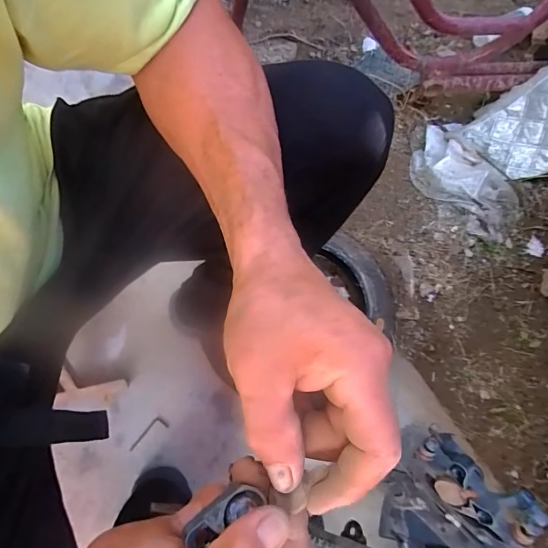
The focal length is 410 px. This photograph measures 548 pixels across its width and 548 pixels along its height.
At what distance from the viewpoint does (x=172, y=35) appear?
0.958 feet

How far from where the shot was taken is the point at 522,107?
3.140 ft

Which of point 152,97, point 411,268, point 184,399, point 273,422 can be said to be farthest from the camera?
point 411,268

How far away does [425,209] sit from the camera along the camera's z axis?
95.8 centimetres

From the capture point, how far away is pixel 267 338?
19.4 centimetres

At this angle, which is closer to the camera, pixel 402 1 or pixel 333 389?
pixel 333 389

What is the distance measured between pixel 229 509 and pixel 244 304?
0.100 meters

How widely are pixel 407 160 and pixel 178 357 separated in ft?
2.271

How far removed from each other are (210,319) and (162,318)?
163 millimetres

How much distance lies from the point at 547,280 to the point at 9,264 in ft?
3.267

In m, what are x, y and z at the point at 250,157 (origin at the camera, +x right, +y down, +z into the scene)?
(-0.015, -0.073, 0.258)

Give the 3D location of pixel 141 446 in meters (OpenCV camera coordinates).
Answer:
(-0.239, 0.312, 0.743)

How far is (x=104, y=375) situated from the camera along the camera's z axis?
76.9 cm

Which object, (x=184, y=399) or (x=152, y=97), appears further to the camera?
(x=184, y=399)

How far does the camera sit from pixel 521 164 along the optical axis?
0.977 metres

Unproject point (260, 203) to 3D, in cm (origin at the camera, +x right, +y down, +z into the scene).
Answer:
(-0.8, -4.1, 23.8)

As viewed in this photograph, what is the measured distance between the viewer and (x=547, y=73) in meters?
0.896

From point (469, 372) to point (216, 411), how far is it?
1.686 feet

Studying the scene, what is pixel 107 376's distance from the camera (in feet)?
2.526

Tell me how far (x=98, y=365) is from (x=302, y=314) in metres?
0.689

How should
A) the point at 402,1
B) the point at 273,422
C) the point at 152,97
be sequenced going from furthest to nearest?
the point at 402,1 > the point at 152,97 > the point at 273,422

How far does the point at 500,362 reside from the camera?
2.792ft
